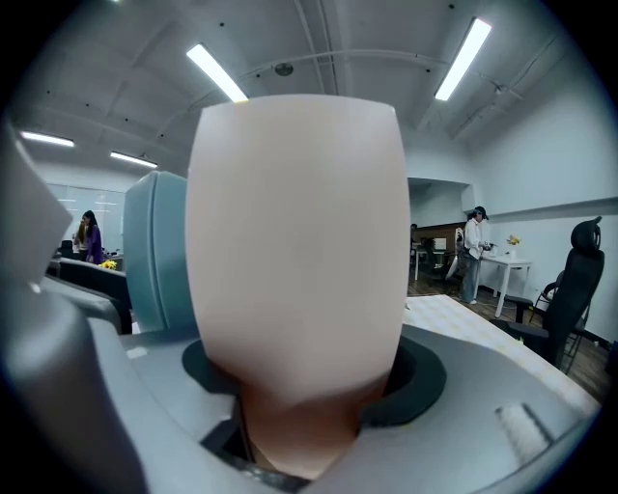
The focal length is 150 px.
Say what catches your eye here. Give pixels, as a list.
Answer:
- flat beige cardboard box [294, 242]

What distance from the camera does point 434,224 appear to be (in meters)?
3.45

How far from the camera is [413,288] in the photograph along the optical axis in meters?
2.54

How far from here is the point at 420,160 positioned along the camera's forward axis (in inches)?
82.41

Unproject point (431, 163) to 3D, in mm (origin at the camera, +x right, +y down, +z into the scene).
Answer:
(2207, -1515, 2039)

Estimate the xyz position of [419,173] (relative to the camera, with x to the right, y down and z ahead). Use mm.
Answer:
(1939, -1300, 2117)

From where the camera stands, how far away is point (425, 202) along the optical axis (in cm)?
384.5

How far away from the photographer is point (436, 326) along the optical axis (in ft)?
1.12

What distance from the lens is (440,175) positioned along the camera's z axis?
2.00 meters

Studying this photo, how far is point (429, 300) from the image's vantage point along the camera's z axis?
517 mm

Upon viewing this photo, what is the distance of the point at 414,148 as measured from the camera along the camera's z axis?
2.10 m
